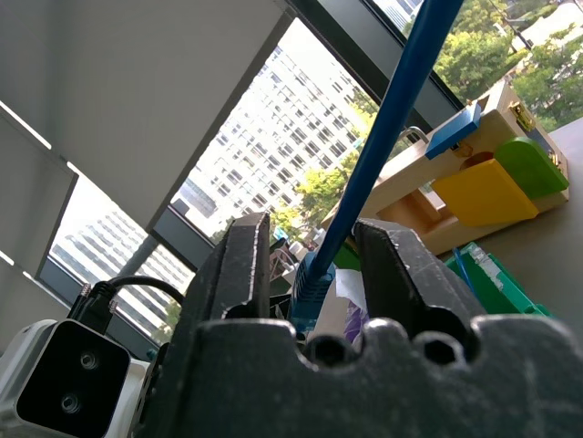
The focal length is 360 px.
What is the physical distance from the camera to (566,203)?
1.316 feet

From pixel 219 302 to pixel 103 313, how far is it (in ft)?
0.51

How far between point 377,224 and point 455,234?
419mm

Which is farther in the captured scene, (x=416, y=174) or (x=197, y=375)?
(x=416, y=174)

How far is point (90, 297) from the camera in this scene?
7.82 inches

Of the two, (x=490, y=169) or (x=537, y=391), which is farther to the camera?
(x=490, y=169)

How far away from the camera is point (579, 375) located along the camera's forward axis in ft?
0.17

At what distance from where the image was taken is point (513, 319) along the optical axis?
63 millimetres

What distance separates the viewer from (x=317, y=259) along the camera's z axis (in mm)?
121

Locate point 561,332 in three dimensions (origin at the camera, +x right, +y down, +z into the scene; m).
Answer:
(0.047, 0.019, 0.060)

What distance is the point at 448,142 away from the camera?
366 mm

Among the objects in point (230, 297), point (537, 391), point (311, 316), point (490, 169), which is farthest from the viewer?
point (490, 169)

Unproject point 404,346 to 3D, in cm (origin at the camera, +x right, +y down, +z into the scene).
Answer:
(1.9, 2.0, 5.7)

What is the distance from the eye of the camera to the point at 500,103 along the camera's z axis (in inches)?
14.54

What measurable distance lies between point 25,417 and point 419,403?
0.16 meters

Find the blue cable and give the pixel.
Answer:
(392, 118)

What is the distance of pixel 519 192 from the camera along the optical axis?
0.37 meters

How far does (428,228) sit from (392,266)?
0.47 metres
